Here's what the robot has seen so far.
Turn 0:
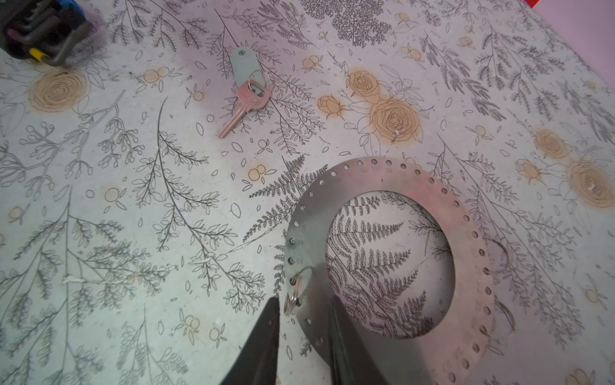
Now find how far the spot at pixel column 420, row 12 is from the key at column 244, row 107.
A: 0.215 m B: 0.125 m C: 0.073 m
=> A
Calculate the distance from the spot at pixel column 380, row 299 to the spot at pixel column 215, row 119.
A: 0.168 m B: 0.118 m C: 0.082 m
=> A
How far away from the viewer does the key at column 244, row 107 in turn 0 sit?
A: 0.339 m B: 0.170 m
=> B
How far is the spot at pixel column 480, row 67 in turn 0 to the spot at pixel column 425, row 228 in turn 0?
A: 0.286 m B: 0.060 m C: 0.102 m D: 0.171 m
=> D
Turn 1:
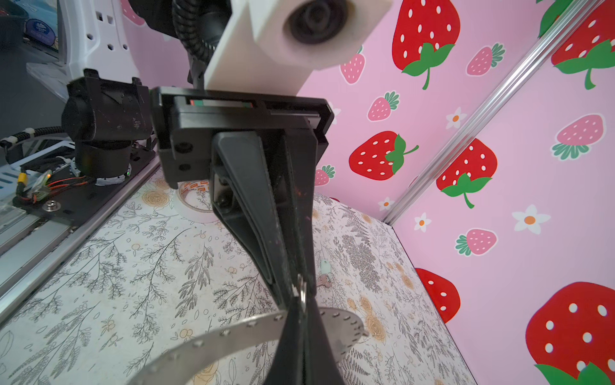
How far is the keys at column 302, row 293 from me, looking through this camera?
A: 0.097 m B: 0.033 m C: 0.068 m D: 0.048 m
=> A
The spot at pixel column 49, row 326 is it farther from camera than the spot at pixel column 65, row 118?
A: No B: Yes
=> A
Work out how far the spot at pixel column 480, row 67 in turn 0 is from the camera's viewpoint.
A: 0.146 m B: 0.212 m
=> B
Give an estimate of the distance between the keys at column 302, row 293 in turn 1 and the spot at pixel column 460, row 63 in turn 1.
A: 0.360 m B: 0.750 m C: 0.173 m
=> B
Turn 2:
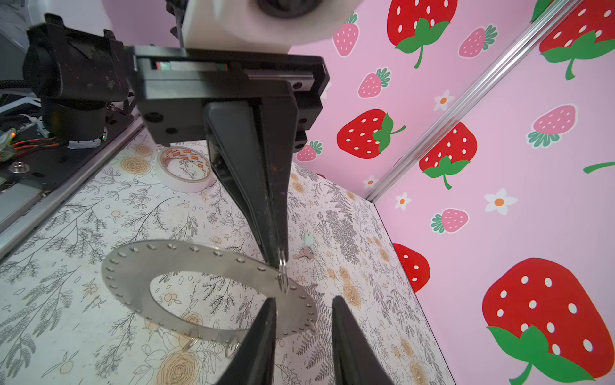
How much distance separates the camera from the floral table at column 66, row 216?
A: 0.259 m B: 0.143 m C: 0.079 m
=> A
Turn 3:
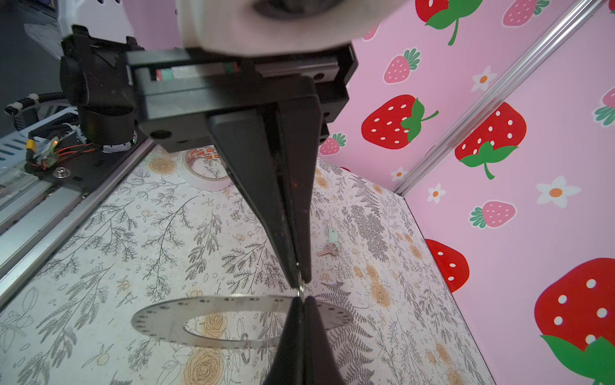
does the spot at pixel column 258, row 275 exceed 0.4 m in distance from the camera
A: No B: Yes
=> A
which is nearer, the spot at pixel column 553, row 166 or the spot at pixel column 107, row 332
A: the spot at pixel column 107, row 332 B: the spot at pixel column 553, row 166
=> A
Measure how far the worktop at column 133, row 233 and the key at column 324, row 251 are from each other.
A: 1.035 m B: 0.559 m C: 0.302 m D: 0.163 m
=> C
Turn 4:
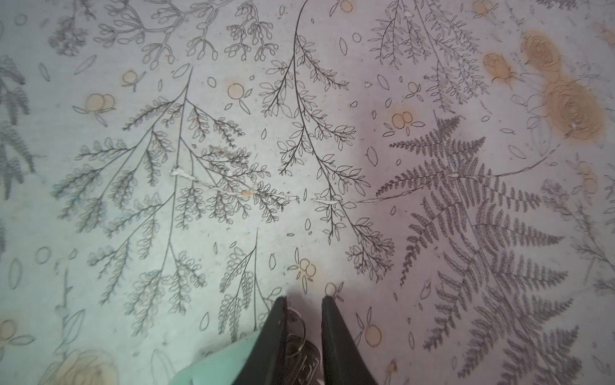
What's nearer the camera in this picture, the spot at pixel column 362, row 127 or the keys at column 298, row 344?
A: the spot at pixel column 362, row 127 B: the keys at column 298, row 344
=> B
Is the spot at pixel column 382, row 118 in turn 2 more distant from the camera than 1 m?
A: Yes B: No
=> B
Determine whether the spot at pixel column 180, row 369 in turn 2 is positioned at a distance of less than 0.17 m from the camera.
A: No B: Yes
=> A
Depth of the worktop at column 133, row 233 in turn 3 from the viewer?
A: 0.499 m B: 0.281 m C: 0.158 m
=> B
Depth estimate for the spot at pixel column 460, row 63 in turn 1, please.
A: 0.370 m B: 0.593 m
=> B
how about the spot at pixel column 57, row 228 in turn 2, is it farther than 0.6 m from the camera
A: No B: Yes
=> A
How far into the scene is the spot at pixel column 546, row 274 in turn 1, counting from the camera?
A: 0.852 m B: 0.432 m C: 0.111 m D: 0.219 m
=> B
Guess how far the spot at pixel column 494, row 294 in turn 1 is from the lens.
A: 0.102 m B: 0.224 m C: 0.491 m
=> C
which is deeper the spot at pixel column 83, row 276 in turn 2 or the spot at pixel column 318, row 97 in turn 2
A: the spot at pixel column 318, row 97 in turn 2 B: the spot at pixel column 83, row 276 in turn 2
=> B
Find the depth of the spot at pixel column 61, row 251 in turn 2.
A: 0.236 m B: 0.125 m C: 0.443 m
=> A
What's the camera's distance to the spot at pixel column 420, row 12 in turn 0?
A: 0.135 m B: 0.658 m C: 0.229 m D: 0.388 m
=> C
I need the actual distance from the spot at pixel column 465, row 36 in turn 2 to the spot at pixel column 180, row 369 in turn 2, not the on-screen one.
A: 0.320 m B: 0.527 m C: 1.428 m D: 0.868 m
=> D
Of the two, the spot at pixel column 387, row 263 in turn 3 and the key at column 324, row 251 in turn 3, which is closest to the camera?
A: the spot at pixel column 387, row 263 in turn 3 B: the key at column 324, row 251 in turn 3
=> B
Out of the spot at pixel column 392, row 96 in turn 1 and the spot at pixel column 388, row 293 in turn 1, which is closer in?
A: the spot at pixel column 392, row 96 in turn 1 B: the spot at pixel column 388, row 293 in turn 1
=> B
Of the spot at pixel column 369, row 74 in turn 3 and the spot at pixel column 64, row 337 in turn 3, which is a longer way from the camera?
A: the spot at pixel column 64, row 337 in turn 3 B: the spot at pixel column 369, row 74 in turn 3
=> B
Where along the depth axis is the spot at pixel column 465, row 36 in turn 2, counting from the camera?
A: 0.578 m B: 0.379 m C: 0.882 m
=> A
